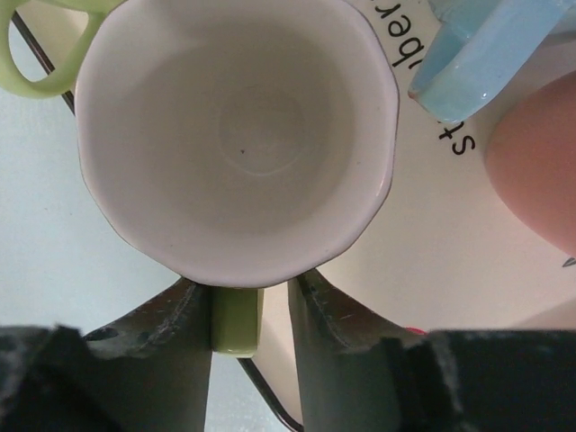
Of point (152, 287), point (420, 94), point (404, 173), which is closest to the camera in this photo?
point (420, 94)

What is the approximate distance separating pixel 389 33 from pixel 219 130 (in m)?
0.113

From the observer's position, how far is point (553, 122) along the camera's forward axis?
14.5cm

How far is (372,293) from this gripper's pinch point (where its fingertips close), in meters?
0.101

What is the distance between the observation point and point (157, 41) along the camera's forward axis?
0.096m

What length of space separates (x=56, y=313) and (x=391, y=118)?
24.3 cm

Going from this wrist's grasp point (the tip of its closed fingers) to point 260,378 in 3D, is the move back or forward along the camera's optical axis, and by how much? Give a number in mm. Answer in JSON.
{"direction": "forward", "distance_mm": 78}

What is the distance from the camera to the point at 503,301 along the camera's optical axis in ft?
0.732

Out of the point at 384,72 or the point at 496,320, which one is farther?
the point at 496,320

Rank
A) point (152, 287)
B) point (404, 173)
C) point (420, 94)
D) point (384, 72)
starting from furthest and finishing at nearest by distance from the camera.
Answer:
point (152, 287) → point (404, 173) → point (420, 94) → point (384, 72)

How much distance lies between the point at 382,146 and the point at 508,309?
181 mm

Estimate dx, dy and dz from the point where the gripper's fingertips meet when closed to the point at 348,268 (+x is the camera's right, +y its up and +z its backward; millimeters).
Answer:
(47, -12, -73)

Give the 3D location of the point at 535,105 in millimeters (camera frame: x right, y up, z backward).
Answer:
(100, 45, -165)

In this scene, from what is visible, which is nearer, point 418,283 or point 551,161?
point 551,161

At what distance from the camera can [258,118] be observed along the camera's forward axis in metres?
0.139

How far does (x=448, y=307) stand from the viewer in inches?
8.86

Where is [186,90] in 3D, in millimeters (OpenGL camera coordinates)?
(-31, 38, -115)

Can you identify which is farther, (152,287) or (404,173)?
(152,287)

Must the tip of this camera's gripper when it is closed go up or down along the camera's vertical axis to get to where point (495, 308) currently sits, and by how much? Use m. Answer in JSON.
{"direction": "down", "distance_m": 0.034}

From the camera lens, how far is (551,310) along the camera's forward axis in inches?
8.78

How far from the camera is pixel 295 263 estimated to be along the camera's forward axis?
9.2 centimetres

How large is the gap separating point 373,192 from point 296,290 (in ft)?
0.135

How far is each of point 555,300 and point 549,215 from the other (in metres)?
0.100

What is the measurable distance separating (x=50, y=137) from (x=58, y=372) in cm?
22.4

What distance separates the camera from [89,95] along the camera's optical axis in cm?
8.9

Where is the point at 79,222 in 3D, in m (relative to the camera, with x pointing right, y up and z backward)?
(-0.126, -0.004, -0.223)

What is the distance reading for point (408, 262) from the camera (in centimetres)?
22.0
